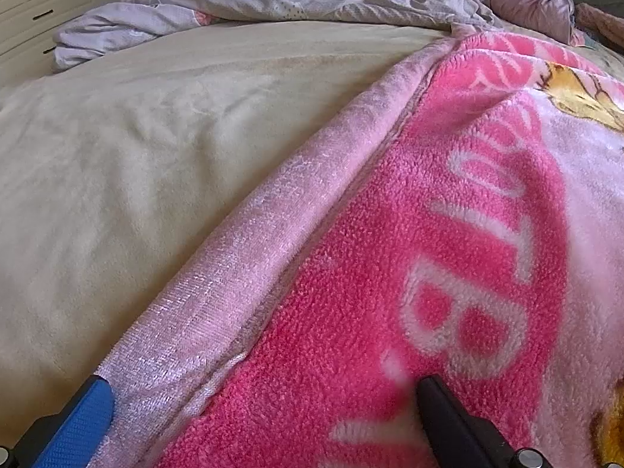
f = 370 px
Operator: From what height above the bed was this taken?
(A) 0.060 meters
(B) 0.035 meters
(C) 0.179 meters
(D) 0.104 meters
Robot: D
